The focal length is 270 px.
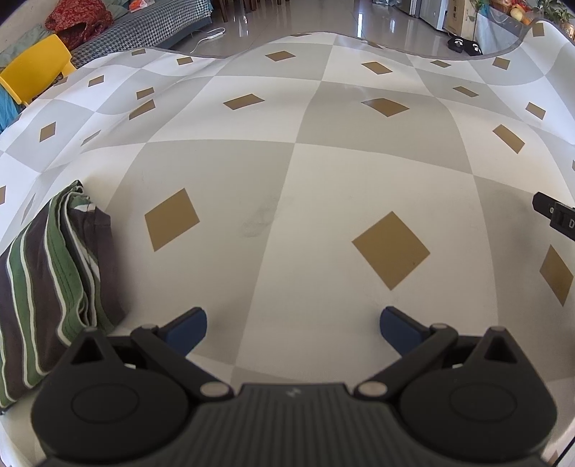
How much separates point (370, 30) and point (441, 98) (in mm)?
1799

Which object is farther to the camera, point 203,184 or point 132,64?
point 132,64

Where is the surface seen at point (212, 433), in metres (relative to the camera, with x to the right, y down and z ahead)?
(-0.017, 0.038, 0.044)

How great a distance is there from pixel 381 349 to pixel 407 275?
0.053 metres

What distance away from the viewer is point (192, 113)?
293 millimetres

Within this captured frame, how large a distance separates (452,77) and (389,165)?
42.3 cm

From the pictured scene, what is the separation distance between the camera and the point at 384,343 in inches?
5.81

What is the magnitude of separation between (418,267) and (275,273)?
3.85 inches

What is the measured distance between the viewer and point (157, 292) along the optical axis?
6.79 inches

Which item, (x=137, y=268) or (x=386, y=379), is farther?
(x=137, y=268)

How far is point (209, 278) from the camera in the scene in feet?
0.576

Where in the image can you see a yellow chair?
[36, 75]

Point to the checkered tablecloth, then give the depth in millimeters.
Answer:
(288, 180), 213 millimeters

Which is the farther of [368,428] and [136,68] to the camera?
[136,68]

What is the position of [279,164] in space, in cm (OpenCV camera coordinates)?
(-1.2, -7.1, 22.3)

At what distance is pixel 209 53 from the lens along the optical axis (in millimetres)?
1108

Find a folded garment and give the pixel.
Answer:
(50, 284)

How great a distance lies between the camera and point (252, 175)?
21.9 cm

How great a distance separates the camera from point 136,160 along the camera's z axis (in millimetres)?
245

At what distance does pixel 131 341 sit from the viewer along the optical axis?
0.268 feet
